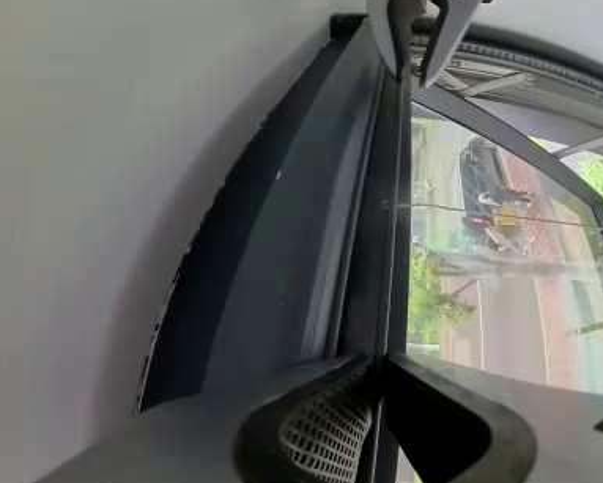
In this image, is the spot at x=367, y=276 over 20 centimetres away from the camera? Return a boolean.
Answer: False
What depth does the camera see the spot at x=498, y=51 at? Round it. Tell me briefly.
Answer: It's roughly 26 centimetres from the lens.
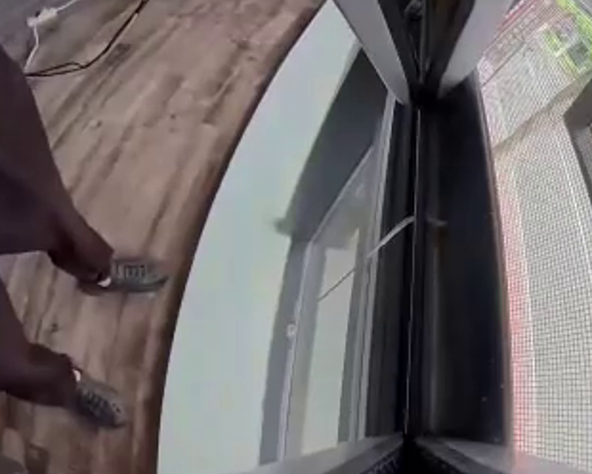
In this image, is the spot at x=514, y=473 over 9.6 centimetres away from the camera? Return a boolean.
Answer: False
What depth does the camera see the spot at x=436, y=50 at? Round it. Tell me briefly.
Answer: It's roughly 15 centimetres from the lens.
